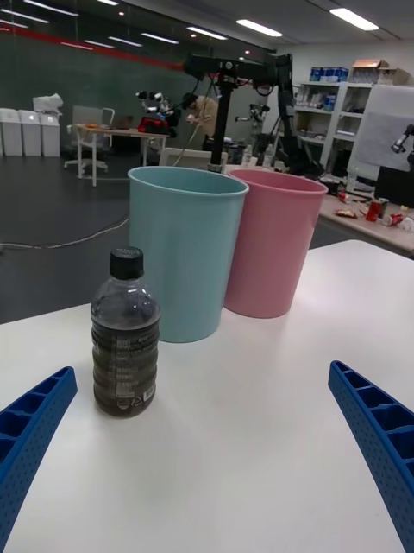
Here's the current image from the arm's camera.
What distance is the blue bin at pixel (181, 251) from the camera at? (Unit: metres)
0.425
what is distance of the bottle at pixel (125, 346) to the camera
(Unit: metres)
0.320
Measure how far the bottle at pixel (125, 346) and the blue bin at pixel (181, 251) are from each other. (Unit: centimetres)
15.0
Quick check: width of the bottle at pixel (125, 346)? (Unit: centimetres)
6.5
